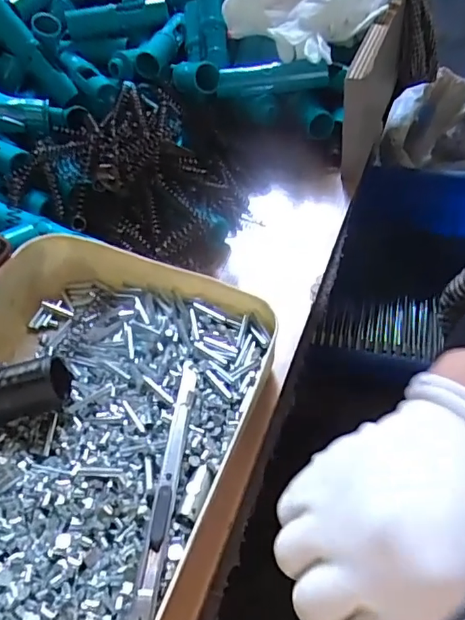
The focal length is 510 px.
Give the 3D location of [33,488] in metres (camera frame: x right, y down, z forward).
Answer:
(-0.113, 0.101, 0.303)

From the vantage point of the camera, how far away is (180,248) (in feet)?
1.475

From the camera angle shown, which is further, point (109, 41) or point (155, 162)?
point (109, 41)

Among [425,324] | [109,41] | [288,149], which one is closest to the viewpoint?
[288,149]

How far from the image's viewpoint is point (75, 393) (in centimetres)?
35.6

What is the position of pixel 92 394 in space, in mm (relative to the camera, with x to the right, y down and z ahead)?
(-93, 56, 350)

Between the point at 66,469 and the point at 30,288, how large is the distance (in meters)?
0.179

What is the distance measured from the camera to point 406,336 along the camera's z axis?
2.248 ft

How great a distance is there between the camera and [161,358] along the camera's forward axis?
1.181 feet

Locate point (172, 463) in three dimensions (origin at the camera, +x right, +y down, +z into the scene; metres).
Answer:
(-0.033, 0.085, 0.292)

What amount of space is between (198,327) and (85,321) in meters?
0.098

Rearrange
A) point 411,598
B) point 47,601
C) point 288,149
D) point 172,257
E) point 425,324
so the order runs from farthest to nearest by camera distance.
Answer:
1. point 425,324
2. point 288,149
3. point 172,257
4. point 47,601
5. point 411,598

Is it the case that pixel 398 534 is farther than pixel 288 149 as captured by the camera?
No

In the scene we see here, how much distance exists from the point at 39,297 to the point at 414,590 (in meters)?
0.354

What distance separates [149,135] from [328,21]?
0.739ft

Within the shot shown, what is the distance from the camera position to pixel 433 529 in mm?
200

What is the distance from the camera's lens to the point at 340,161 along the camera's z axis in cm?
51.9

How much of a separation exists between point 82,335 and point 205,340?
10.1cm

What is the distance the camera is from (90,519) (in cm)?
28.0

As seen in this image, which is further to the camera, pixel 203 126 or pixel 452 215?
pixel 452 215

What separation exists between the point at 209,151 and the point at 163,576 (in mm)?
397

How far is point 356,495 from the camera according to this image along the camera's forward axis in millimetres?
214

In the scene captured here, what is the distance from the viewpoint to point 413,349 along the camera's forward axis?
26.37 inches
